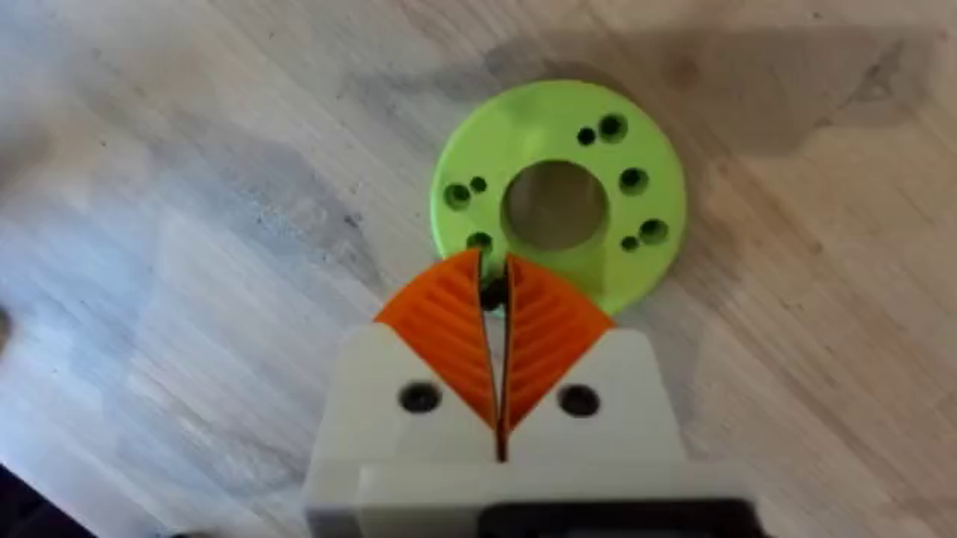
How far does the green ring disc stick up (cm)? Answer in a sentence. I'd say 4.2 cm.
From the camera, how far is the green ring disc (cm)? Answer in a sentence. It's about 18.0 cm away.
